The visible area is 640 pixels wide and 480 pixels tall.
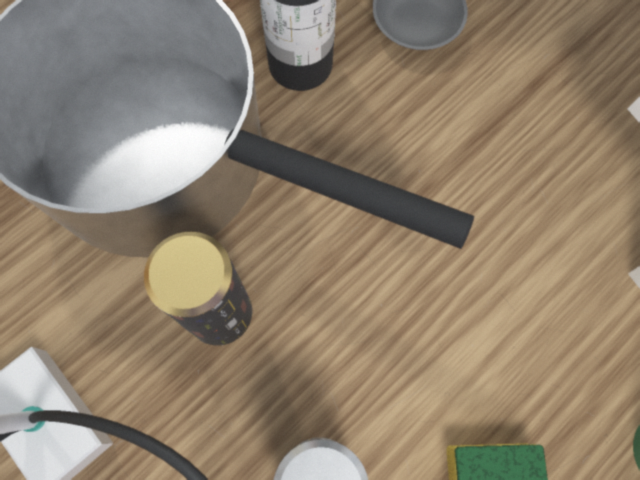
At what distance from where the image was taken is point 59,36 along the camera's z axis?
1.604ft

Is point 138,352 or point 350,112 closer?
point 138,352

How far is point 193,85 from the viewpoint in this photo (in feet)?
1.793

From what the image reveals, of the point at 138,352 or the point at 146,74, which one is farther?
the point at 146,74

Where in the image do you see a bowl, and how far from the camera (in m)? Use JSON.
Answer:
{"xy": [420, 21], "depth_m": 0.569}

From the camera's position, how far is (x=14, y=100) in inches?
18.74

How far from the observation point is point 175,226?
0.447 metres

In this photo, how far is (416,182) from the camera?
1.719 feet

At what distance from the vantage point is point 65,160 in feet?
1.716

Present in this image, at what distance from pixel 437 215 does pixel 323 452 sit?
0.152 metres

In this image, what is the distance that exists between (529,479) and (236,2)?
48.2cm

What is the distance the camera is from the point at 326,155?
53.1 centimetres

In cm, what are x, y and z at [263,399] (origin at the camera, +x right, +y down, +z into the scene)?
(-4.4, 12.4, 46.8)

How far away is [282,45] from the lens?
1.608 feet

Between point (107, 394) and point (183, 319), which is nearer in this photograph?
point (183, 319)

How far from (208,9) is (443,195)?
0.244 m

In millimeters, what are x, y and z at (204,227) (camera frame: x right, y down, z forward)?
(-92, -10, 479)

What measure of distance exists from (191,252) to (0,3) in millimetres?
390
